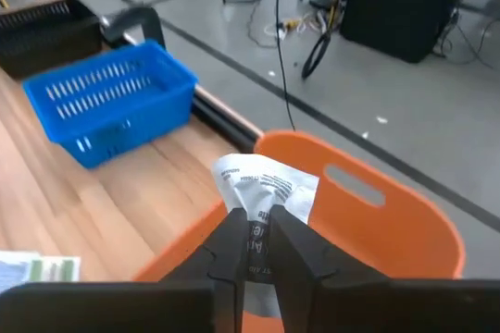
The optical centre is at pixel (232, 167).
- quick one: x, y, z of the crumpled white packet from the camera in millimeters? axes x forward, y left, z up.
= [109, -14, -8]
